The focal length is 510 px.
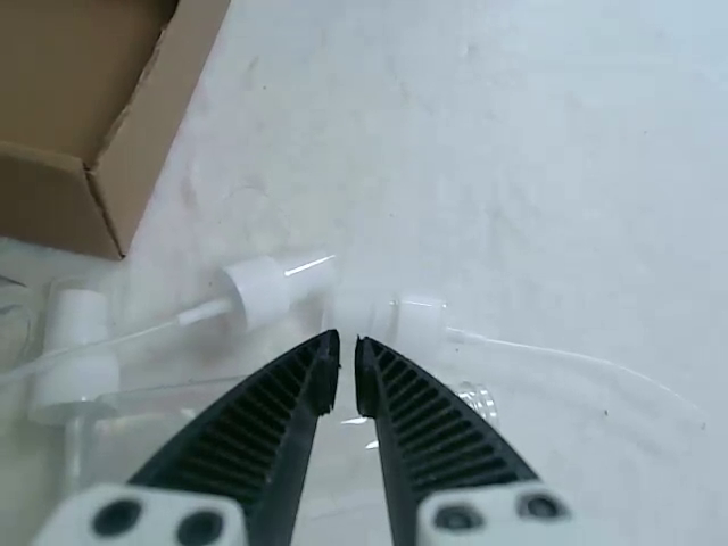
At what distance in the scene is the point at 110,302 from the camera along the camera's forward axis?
201mm

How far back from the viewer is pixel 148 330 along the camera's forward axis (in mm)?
197

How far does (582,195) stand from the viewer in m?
0.276

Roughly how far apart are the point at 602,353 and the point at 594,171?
108 millimetres

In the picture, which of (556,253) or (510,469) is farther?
(556,253)

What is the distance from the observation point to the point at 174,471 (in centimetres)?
8.6

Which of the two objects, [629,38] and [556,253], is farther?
[629,38]

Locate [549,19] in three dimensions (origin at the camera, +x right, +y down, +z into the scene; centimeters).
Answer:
(11.5, -16.7, 34.0)

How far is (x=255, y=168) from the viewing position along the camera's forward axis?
239mm

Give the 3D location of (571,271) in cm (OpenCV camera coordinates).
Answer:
(9.6, -0.1, 25.1)

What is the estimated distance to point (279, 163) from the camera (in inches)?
9.56

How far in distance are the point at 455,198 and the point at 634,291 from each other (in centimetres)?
10.0

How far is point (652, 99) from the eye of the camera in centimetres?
32.6

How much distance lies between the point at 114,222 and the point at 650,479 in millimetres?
235

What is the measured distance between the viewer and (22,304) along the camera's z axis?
0.637ft

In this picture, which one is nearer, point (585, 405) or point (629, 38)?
point (585, 405)

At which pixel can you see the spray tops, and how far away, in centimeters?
(263, 290), 19.7 centimeters

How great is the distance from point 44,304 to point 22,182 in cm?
5.0
